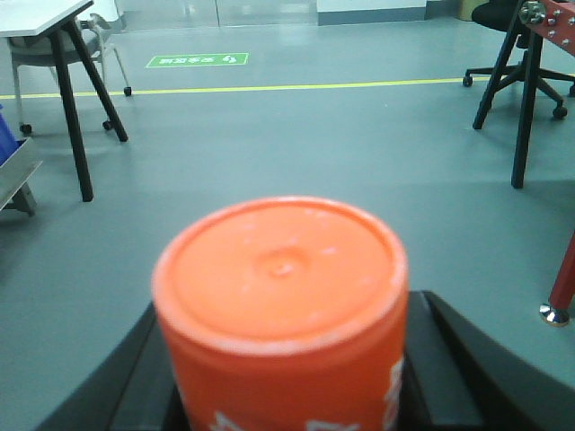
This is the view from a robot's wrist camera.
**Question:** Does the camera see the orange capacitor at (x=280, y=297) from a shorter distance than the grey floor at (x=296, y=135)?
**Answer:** Yep.

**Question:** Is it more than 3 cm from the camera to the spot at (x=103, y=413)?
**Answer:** Yep.

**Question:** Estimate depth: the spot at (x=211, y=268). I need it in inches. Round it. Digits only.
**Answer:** 3

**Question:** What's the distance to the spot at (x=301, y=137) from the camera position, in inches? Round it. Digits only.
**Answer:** 90

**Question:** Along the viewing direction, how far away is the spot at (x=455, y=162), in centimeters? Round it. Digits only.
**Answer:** 201

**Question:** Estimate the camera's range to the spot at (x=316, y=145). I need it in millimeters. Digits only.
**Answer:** 2205

